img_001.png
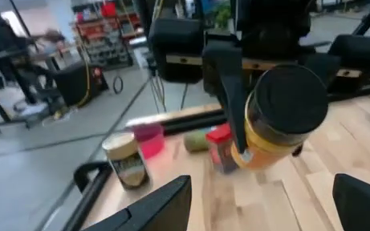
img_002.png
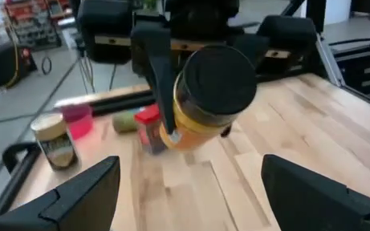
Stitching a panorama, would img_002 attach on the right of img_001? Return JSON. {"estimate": "yes"}
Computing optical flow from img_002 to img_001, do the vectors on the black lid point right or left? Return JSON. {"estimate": "right"}
